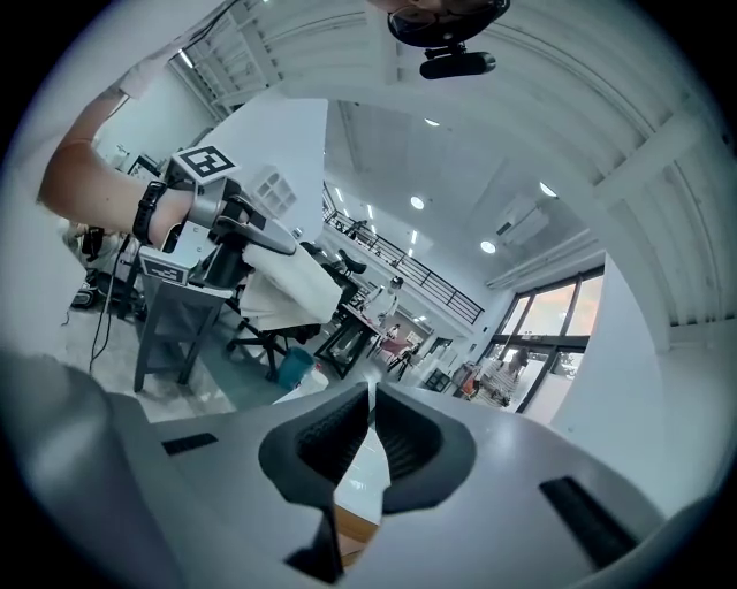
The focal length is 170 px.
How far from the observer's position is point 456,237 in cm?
685.4

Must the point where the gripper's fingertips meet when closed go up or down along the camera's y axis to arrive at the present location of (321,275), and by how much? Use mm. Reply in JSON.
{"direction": "up", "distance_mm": 83}

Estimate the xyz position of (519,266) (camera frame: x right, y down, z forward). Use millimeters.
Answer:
(4877, -1015, 4694)

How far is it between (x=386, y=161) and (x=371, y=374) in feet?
23.884

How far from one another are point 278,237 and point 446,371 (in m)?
6.980

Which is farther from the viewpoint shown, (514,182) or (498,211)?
(498,211)

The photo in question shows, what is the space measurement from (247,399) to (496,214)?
722.1cm

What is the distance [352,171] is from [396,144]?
3.069 meters

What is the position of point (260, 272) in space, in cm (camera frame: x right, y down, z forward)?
(-15.3, -3.4, 21.3)

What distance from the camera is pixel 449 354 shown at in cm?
636.6

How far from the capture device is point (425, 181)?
559.4cm

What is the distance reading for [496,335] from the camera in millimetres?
5115

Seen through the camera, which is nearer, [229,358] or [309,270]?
[309,270]

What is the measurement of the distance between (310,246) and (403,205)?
6795mm

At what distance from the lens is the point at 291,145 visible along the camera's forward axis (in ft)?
8.972

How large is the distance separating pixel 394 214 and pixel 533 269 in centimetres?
637.4

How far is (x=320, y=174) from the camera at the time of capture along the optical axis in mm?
4104

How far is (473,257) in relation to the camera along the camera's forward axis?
22.448 ft

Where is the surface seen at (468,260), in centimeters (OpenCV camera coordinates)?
(426.5, -162.5, 710.5)

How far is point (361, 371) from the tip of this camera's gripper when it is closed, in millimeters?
3527

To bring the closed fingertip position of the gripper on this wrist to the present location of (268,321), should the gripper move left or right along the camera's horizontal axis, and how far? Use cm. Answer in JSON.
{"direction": "left", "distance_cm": 14.9}

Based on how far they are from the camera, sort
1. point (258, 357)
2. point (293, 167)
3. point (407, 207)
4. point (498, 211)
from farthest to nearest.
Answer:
point (407, 207) → point (498, 211) → point (293, 167) → point (258, 357)

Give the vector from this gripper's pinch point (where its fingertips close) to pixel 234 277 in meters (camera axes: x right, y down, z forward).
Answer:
(-0.181, -0.079, 0.093)

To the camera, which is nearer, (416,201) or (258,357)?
(258,357)

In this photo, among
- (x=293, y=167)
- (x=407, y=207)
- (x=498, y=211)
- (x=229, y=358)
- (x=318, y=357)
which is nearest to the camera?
(x=229, y=358)

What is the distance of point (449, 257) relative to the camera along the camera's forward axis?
23.908ft

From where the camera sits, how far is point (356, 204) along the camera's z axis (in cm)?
809.4
